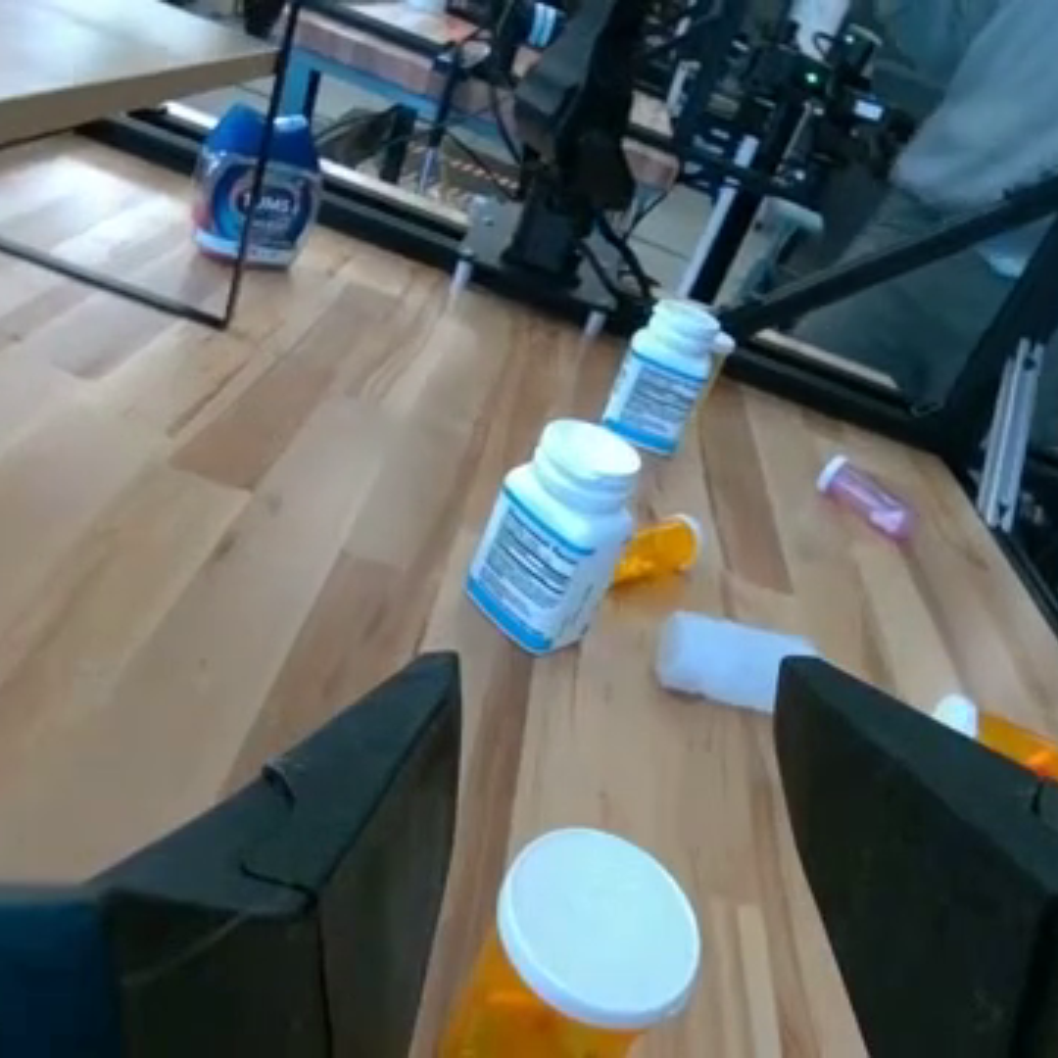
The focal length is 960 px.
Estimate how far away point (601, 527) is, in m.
0.36
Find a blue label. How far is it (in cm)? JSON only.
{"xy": [551, 545], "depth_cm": 35.9}
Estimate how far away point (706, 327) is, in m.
0.55
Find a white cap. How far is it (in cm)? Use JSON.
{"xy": [589, 938], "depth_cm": 19.9}
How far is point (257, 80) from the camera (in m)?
0.43
